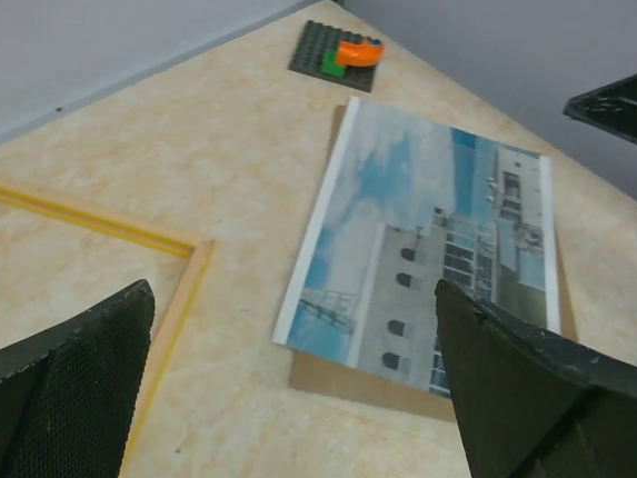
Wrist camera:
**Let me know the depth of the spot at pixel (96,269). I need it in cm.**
47.1cm

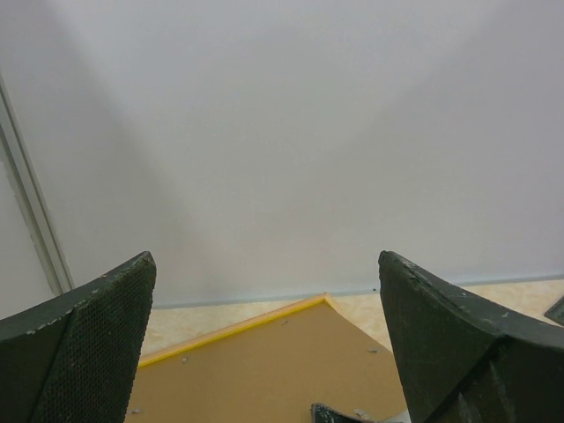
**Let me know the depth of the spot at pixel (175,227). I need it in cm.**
72.5cm

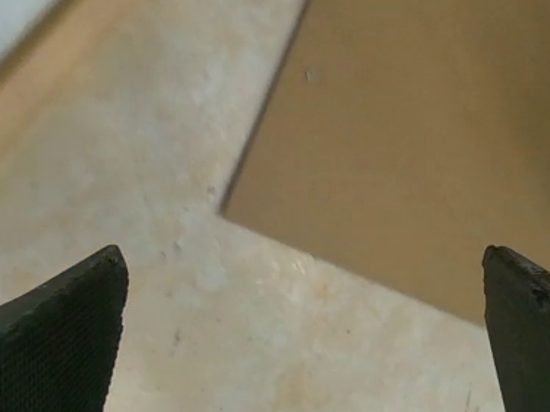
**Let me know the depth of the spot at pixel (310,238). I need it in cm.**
29.6cm

